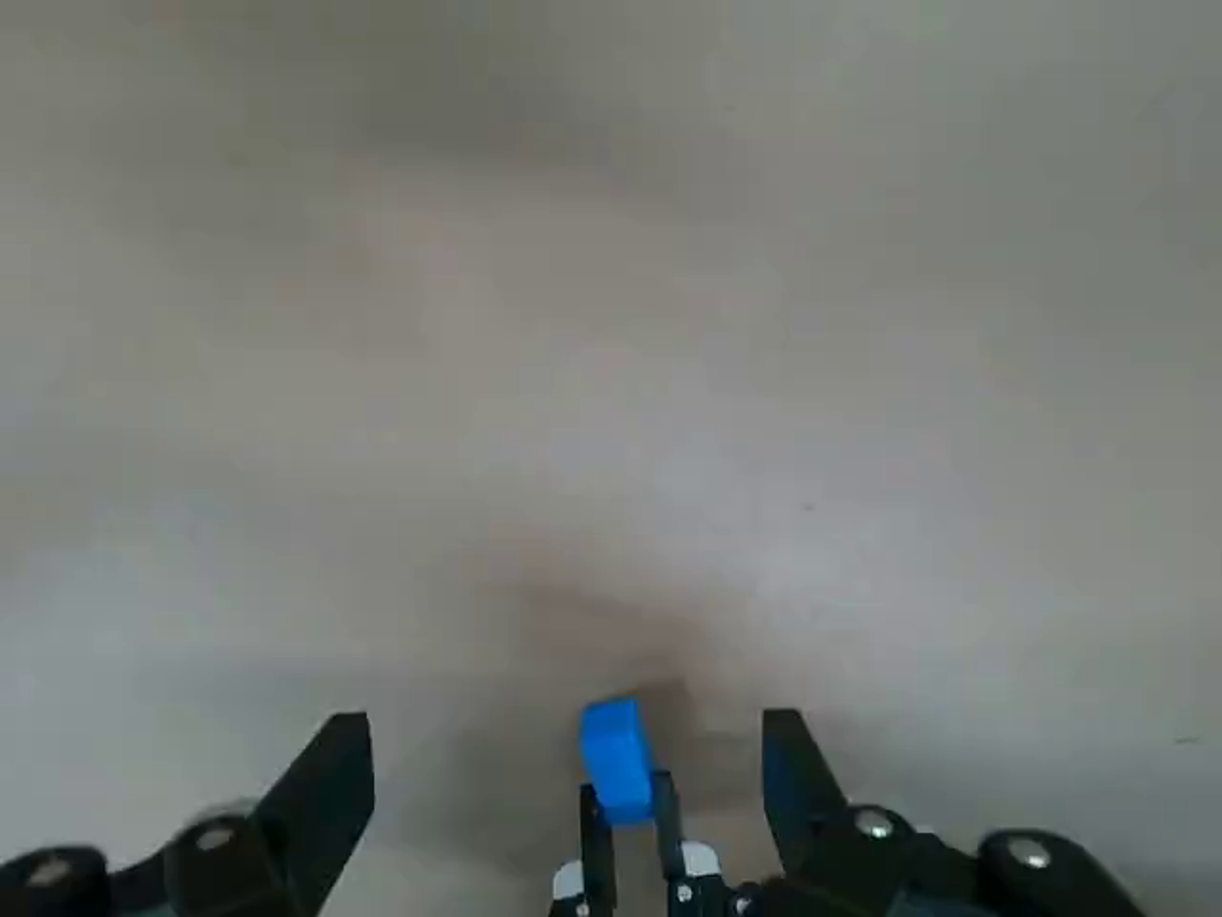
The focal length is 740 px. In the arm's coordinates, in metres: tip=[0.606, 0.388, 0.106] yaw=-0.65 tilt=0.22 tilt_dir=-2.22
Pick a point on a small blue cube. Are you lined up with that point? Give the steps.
Small blue cube: at (617, 755)
Spot straight below the gripper: (588, 524)
Offset right in the picture ≈ 0.009 m
Offset up in the picture ≈ -0.072 m
Picture right, in the arm's axes = (cos(yaw), sin(yaw)) = (cos(-0.65), sin(-0.65)) = (0.796, -0.605)
Picture up, in the arm's axes = (-sin(yaw), cos(yaw)) = (0.605, 0.796)
Move = offset right × picture right + offset up × picture up = 0.009 × (0.796, -0.605) + (-0.072) × (0.605, 0.796) = (-0.036, -0.063) m
New position = tip + move = (0.606, 0.388) + (-0.036, -0.063) = (0.570, 0.325) m
Distance to move = √((-0.036)² + (-0.063)²) = 0.073 m
Lined up (within 0.02 m)? 0.073 ≥ 0.02, so no
